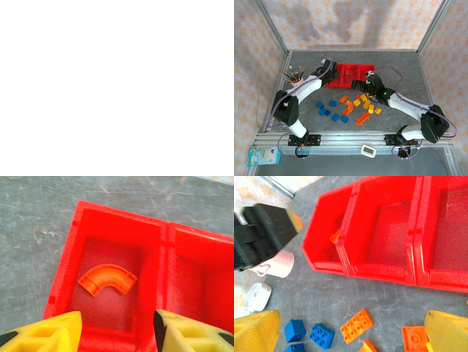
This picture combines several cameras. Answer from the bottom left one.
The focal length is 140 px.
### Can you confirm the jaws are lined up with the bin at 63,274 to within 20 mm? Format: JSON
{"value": false}

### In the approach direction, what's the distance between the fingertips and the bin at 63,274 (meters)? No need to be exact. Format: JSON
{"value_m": 0.06}

